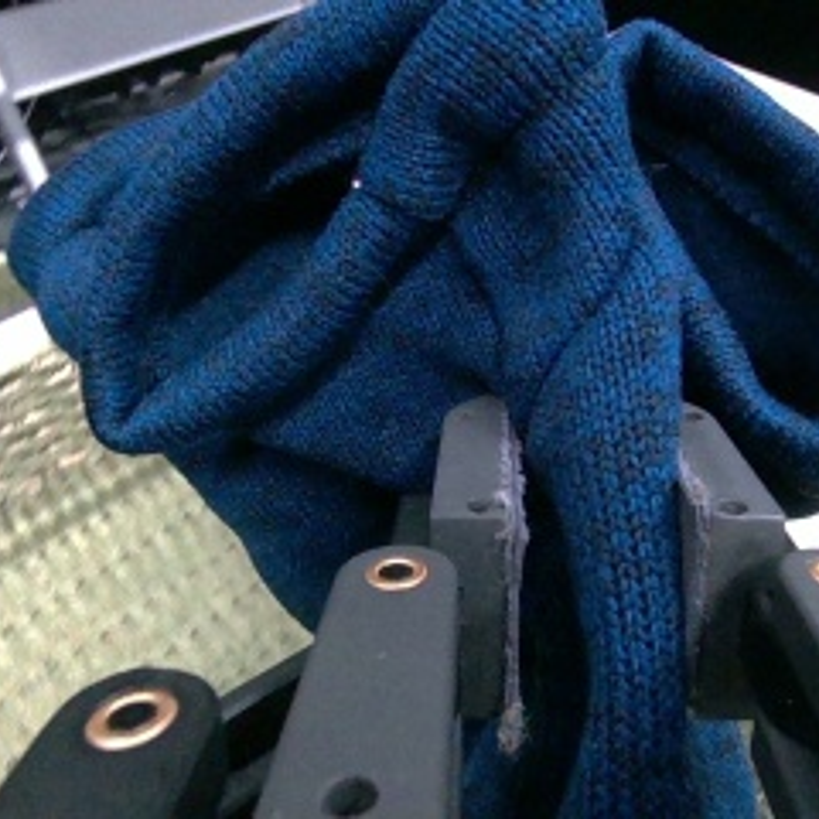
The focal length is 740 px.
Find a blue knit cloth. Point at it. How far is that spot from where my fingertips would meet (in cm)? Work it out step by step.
Where the fingertips would meet: pixel (575, 452), depth ≈ 11.2 cm
Blue knit cloth: pixel (476, 199), depth ≈ 9.4 cm
Forward = object depth − fingertip depth = 9.4 − 11.2 = -1.8 cm
Right of the fingertips ≈ -1.4 cm
Down from the fingertips ≈ -3.3 cm
Straight-line distance = √(forward² + right² + down²) = √((-1.8)² + (-1.4)² + (-3.3)²) = 4.0 cm
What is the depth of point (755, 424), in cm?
10.1
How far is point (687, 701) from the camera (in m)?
0.082
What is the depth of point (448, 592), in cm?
6.8
